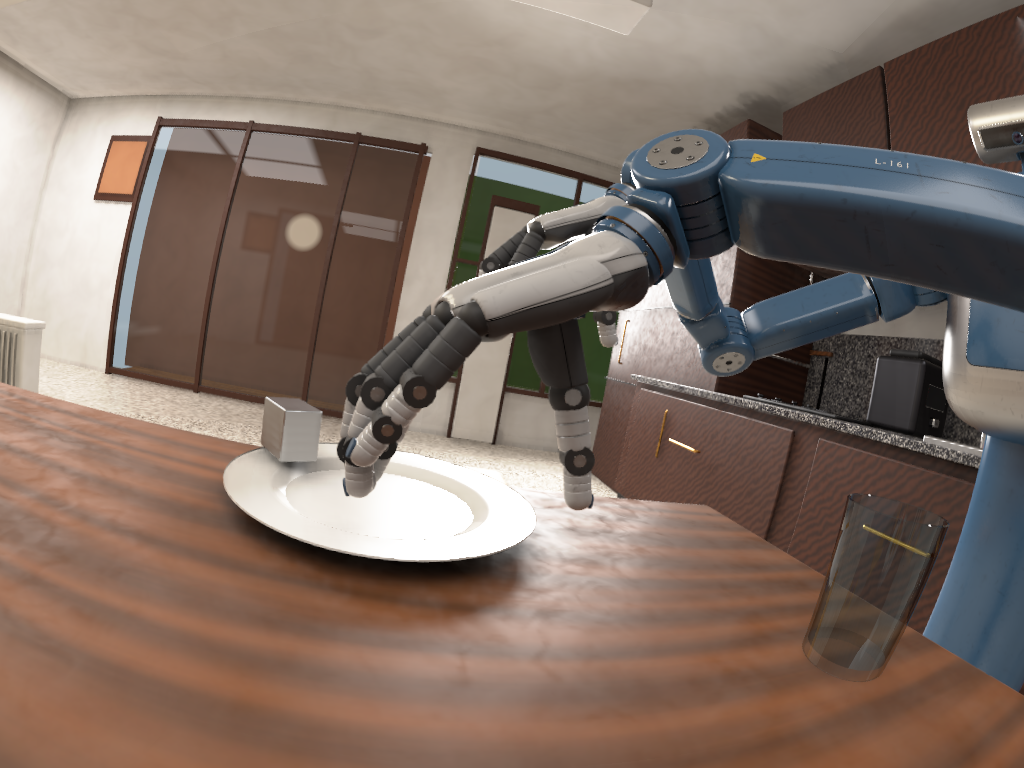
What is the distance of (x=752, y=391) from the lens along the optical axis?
2701mm

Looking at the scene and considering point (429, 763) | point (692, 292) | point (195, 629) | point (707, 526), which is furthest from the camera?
point (692, 292)

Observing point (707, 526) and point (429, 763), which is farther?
point (707, 526)

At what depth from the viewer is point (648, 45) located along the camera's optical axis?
2516mm

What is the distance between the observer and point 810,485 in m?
1.723

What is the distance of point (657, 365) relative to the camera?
11.113ft

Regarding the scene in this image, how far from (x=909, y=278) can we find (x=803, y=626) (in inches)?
10.24

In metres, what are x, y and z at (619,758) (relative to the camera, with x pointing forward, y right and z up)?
(0.163, 0.046, -0.160)

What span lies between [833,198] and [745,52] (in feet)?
10.051

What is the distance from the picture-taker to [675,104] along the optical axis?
3174 mm

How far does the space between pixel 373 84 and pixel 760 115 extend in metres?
3.211

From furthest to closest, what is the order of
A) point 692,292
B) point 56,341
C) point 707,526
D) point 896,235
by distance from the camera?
point 56,341, point 692,292, point 707,526, point 896,235

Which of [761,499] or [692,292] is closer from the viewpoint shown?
[692,292]

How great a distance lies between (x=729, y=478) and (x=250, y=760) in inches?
97.74

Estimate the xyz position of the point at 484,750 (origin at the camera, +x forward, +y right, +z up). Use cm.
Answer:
(16.0, -1.1, -14.9)

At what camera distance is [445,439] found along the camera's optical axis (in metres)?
4.546

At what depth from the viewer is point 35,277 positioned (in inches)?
140.30

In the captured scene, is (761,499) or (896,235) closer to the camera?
(896,235)

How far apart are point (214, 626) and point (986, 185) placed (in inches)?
19.61

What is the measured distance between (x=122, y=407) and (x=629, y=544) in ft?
13.272

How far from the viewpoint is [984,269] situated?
191 millimetres

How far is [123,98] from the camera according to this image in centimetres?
355.3

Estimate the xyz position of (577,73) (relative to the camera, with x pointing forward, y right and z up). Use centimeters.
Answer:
(306.2, 47.9, 227.2)
